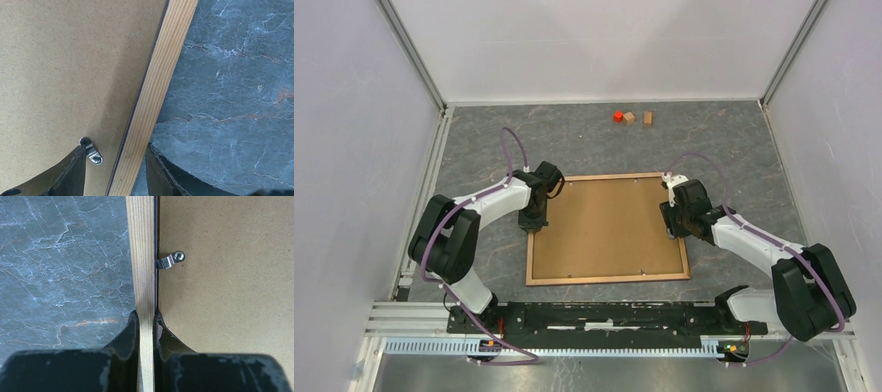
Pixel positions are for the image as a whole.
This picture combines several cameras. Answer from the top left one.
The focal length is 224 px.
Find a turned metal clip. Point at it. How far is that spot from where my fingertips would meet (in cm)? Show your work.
Where the fingertips would meet: pixel (115, 150), depth ≈ 15.0 cm
Turned metal clip: pixel (91, 152), depth ≈ 16.2 cm
Forward = object depth − fingertip depth = 16.2 − 15.0 = 1.2 cm
Right of the fingertips ≈ -1.8 cm
Down from the fingertips ≈ 0.3 cm
Distance = √(forward² + right² + down²) = √(1.2² + (-1.8)² + 0.3²) = 2.2 cm
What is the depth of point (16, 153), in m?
0.162
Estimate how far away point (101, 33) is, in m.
0.138
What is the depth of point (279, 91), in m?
0.156
